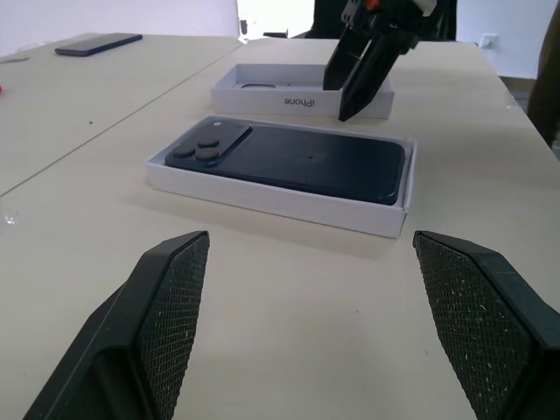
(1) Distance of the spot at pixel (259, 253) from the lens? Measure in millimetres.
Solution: 197mm.
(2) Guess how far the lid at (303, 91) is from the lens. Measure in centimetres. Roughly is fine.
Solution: 33cm.
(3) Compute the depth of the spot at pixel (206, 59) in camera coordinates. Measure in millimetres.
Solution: 574mm.
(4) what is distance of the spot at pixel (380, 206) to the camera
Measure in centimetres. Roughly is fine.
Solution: 19cm.
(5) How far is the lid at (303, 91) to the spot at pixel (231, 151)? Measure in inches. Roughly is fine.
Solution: 5in.
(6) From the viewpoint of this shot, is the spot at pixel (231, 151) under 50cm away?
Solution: Yep.
